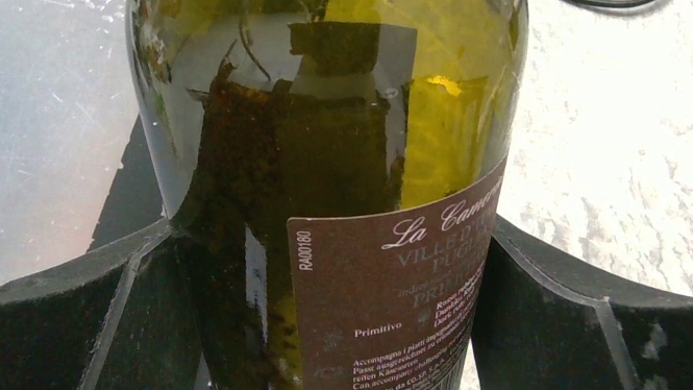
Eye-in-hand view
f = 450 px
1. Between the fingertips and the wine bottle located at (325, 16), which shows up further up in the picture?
the wine bottle located at (325, 16)
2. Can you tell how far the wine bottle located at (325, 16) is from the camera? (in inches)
~2.5 inches
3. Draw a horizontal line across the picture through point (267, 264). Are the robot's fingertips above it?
yes
